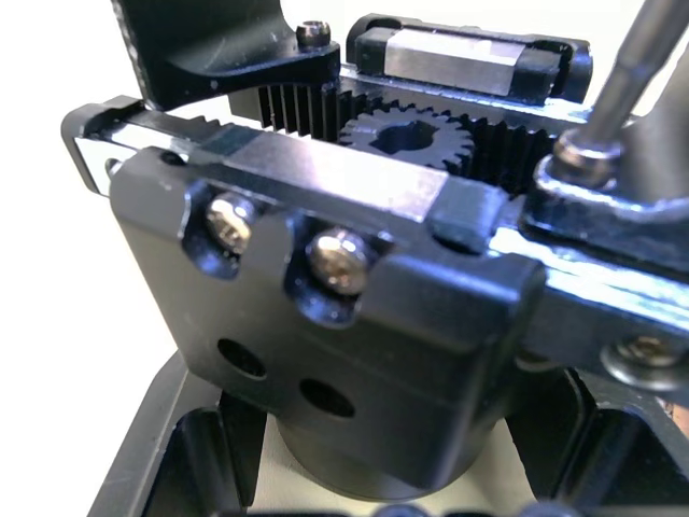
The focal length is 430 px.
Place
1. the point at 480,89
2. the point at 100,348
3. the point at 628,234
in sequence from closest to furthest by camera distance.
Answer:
the point at 628,234 < the point at 480,89 < the point at 100,348

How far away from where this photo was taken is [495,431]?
0.272 feet

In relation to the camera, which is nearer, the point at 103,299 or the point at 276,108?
the point at 276,108

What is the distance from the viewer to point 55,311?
0.11m

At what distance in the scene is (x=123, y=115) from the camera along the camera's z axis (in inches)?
2.46

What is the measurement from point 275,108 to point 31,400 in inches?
3.18

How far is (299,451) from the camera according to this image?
0.09m

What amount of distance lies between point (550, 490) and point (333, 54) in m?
0.08

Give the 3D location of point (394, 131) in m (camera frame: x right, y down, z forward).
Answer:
(0.007, -0.018, 0.060)

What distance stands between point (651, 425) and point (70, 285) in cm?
12.9

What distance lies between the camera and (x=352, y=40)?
0.07m

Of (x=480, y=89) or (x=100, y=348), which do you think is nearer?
(x=480, y=89)

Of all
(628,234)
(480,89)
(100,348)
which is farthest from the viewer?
(100,348)

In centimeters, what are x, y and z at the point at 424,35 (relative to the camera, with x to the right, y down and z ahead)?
(1.3, -3.6, 6.9)

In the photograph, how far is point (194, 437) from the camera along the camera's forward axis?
0.06 m

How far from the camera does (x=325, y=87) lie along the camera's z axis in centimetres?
6.9

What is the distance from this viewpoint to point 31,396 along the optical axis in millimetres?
91

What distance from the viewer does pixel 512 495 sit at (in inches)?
2.94

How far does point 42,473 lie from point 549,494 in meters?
0.09

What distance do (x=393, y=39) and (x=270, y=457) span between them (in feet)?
0.28

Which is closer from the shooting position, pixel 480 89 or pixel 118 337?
pixel 480 89

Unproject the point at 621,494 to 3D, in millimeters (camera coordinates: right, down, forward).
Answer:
(42, 36, 64)

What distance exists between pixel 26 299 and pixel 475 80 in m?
0.12
